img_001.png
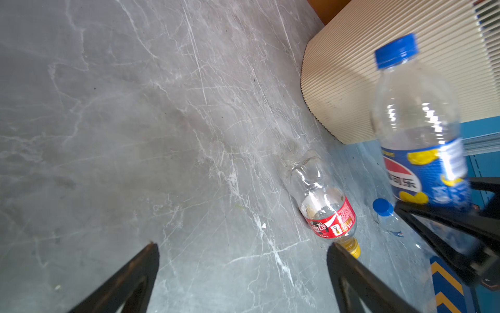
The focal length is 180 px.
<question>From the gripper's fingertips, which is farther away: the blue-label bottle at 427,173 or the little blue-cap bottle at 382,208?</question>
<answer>the little blue-cap bottle</answer>
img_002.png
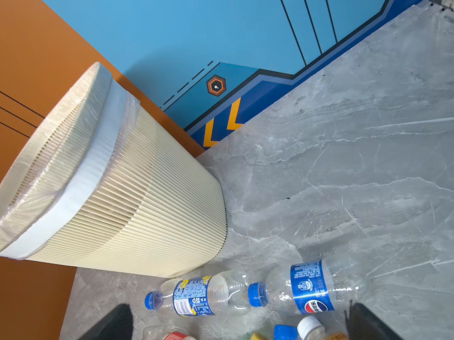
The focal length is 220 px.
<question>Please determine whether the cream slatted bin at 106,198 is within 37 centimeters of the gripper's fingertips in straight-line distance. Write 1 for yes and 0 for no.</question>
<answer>1</answer>
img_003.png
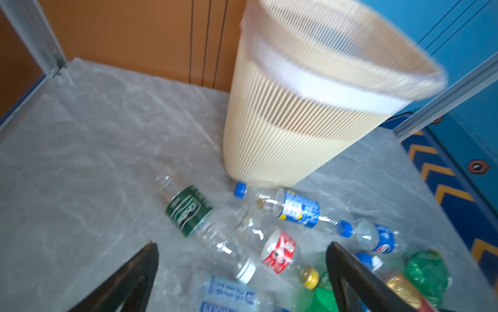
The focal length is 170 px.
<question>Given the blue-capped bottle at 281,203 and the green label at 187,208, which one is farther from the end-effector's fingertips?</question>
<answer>the blue-capped bottle</answer>
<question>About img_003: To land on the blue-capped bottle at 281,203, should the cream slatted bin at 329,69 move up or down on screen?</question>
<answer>down</answer>
